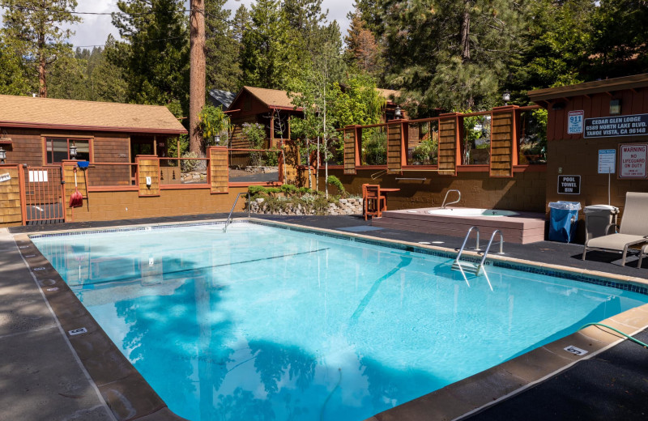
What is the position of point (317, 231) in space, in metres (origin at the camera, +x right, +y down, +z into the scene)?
(-0.16, 0.48, 10.42)

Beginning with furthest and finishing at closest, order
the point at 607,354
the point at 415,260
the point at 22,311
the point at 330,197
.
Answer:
the point at 330,197 → the point at 415,260 → the point at 22,311 → the point at 607,354

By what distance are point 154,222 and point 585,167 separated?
1032 cm

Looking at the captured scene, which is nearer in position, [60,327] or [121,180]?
[60,327]

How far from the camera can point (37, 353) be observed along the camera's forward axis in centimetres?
342

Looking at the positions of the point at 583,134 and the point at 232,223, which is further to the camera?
the point at 232,223

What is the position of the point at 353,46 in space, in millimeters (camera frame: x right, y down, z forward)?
(2879, -15972, 43562)

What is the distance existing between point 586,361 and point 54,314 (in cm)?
471

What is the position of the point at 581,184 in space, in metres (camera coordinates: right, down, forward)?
(4.81, -0.49, 8.34)

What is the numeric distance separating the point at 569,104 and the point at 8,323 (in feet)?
29.9

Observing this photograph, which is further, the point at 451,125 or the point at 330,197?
the point at 330,197

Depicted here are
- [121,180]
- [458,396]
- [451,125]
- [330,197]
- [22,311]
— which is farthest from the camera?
[121,180]

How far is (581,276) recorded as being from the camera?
5.93 metres

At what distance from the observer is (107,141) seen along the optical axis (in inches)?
693

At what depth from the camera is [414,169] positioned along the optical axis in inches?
497

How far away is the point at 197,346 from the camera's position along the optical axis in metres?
4.52

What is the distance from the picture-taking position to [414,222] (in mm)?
10328

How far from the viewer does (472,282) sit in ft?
21.4

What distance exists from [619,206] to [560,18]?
54.0 feet

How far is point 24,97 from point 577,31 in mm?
22292

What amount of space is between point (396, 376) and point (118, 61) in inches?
1301

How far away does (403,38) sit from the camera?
66.8 ft

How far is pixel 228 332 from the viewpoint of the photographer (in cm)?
494
